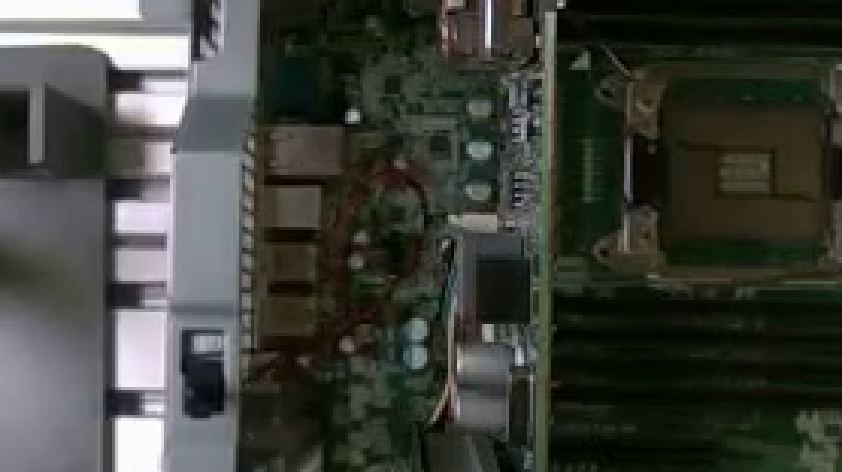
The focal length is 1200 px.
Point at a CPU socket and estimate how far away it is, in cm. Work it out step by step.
Position in the image: (740, 186)
Opposite edges: (731, 65), (731, 282)
Size in the image = 282 − 65 = 217 px
True size ≈ 7.5 cm
Distance = focal length × true size / size in the image = 1200 × 7.5 / 217 = 41.5 cm
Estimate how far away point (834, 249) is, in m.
0.403
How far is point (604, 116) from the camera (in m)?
0.412
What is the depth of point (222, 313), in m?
0.266
